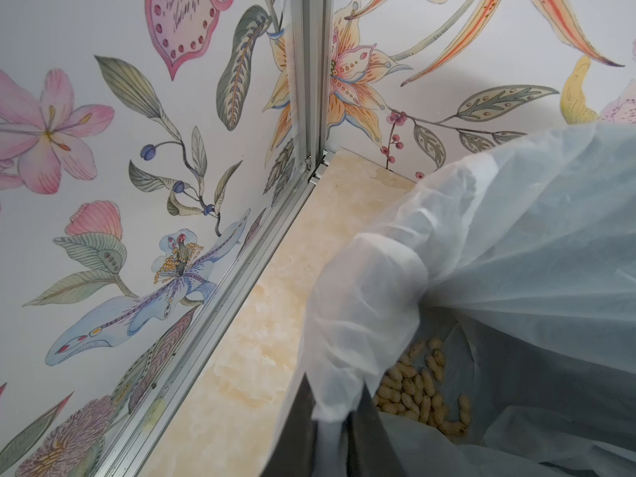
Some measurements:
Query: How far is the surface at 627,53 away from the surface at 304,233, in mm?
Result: about 358 mm
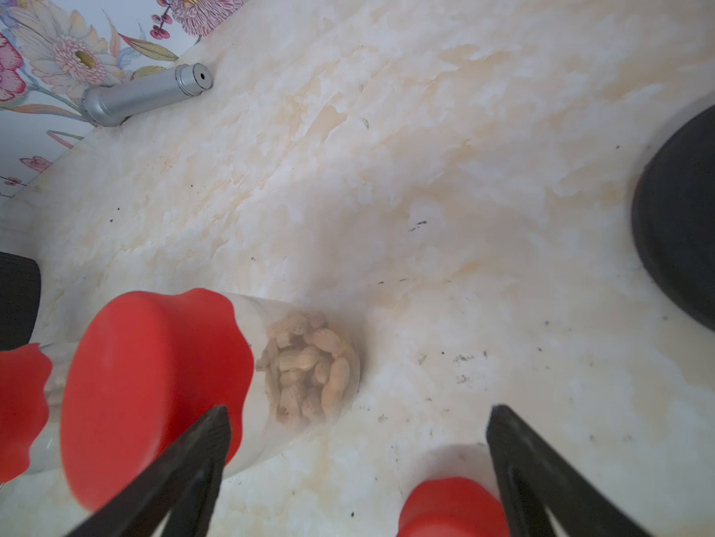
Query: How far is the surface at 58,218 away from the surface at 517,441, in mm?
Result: about 664 mm
